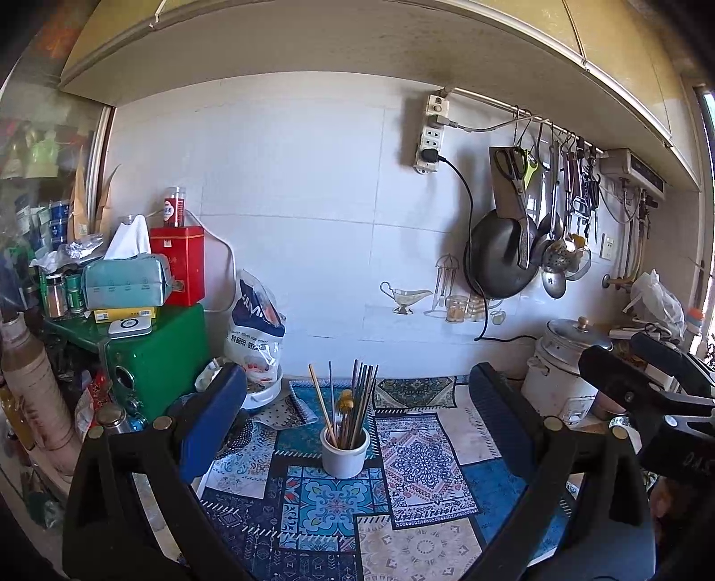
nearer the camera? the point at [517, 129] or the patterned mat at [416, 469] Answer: The patterned mat at [416, 469]
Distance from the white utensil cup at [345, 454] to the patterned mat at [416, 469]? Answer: 0.181 metres
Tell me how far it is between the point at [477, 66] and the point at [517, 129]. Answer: 0.262 metres
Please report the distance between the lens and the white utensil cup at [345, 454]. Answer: 0.418 metres
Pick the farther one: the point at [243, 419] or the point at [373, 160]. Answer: The point at [373, 160]
